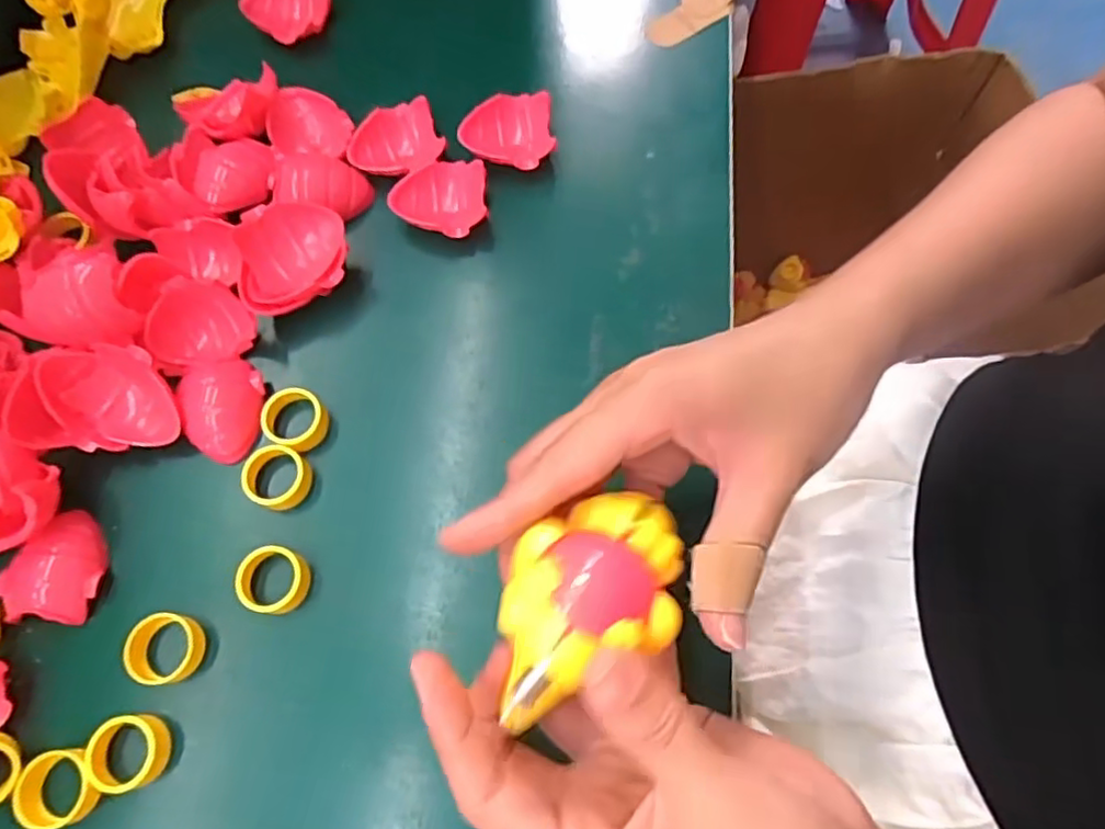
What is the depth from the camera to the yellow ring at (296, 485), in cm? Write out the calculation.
Edge pixels: (240, 478), (314, 478)
True size parallel to the image plane ≈ 3.0 cm
Size in pixels = 314 - 240 = 74 px
Focal length ≈ 700 px
Depth = focal length · true size / size in pixels = 700 · 3.0 / 74 = 28.4 cm
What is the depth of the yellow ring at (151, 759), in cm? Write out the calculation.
Edge pixels: (84, 754), (172, 754)
True size parallel to the image plane ≈ 3.2 cm
Size in pixels = 172 - 84 = 88 px
Depth = focal length · true size / size in pixels = 700 · 3.2 / 88 = 25.5 cm
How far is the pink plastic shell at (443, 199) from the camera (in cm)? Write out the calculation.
Edge pixels: (386, 199), (485, 199)
True size parallel to the image plane ≈ 4.6 cm
Size in pixels = 485 - 386 = 99 px
Depth = focal length · true size / size in pixels = 700 · 4.6 / 99 = 32.5 cm
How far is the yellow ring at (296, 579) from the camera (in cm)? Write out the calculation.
Edge pixels: (233, 580), (312, 580)
True size parallel to the image plane ≈ 3.1 cm
Size in pixels = 312 - 233 = 79 px
Depth = focal length · true size / size in pixels = 700 · 3.1 / 79 = 27.5 cm
